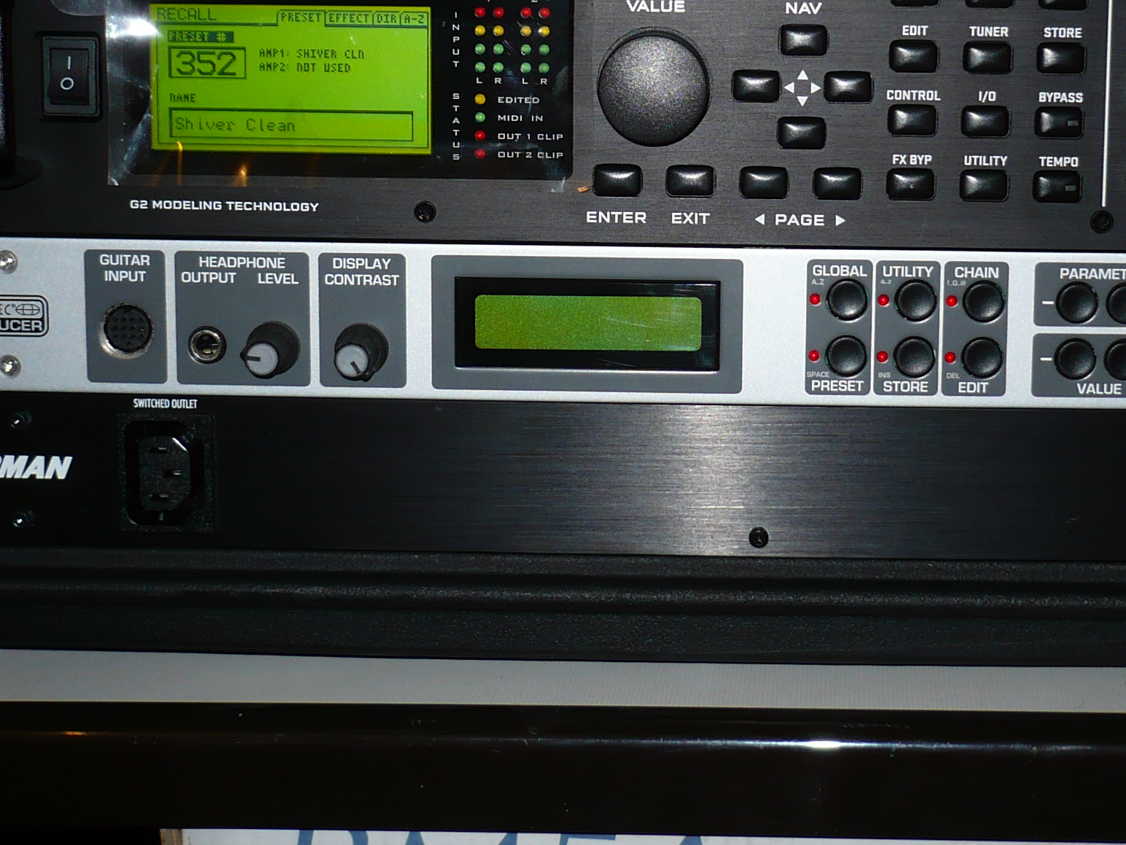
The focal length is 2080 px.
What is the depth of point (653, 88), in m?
0.559
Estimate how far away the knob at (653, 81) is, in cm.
56.8
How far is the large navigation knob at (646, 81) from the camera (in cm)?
56.8
